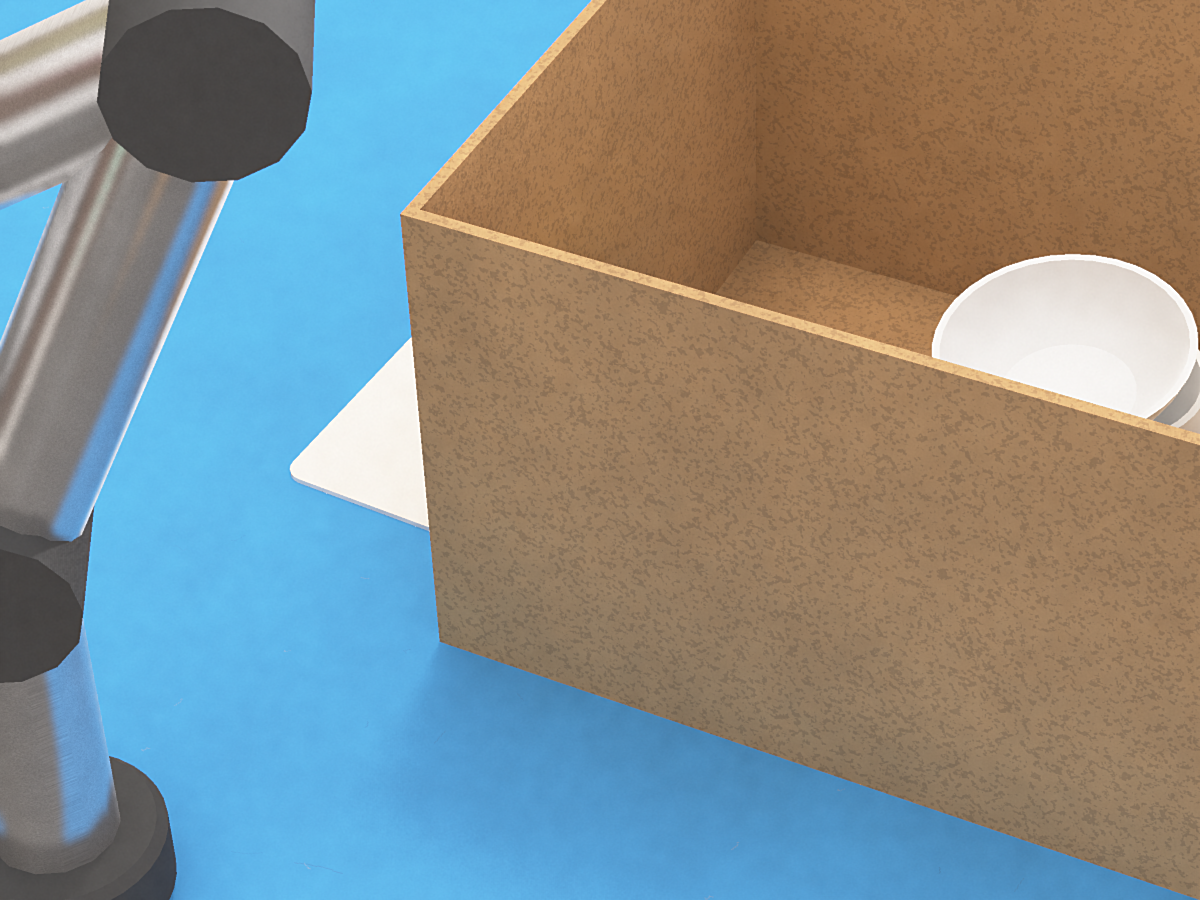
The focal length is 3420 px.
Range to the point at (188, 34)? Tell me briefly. About 1.02 m from the camera.
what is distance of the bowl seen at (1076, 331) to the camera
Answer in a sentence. I'd say 1.35 m.
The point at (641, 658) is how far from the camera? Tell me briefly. Looks like 1.35 m.
